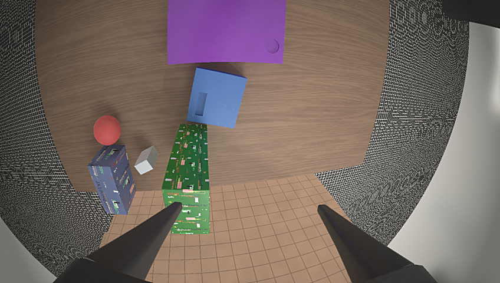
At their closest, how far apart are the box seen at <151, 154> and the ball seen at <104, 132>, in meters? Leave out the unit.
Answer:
0.065
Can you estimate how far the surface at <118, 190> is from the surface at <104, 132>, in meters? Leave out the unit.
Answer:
0.134
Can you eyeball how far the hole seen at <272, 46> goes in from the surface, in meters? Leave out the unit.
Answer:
0.003
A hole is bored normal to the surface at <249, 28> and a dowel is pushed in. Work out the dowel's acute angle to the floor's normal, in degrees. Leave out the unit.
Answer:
0
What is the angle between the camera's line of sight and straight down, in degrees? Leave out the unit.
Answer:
30
